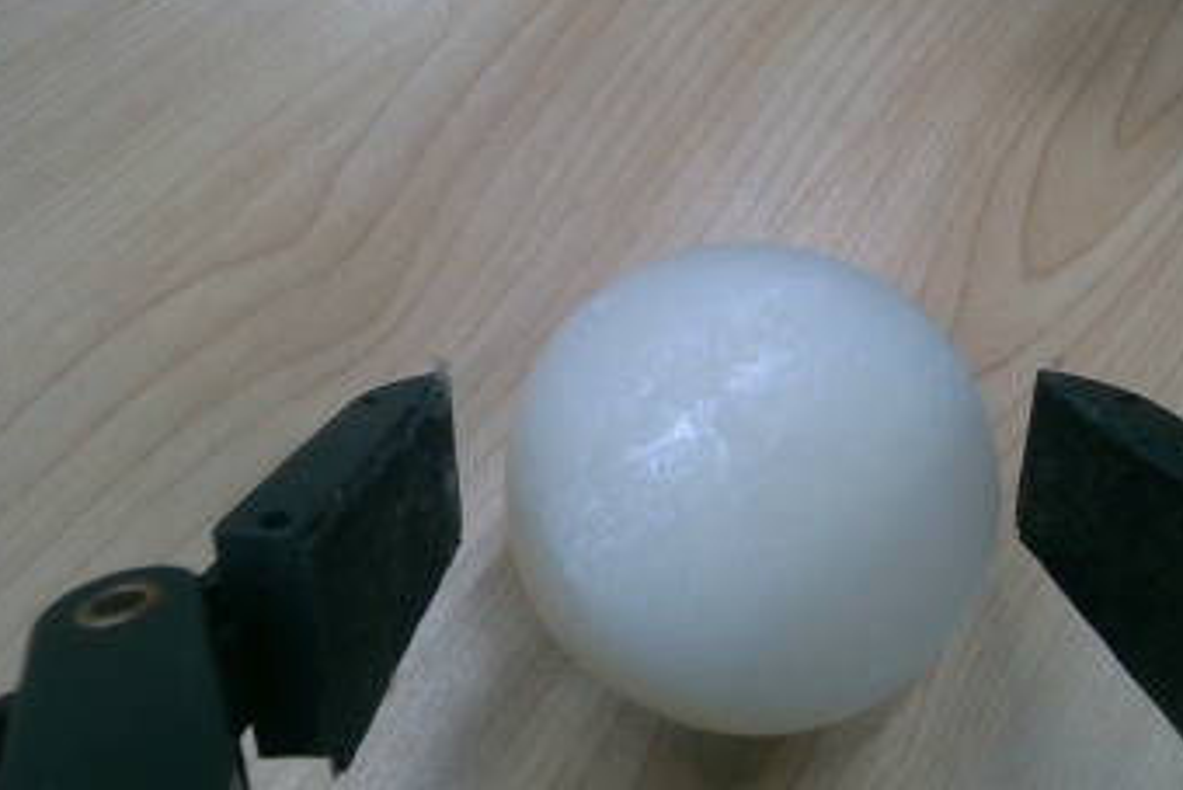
estimated width of the smooth white round soap bar: 0.06 m
the smooth white round soap bar camera range: 0.09 m
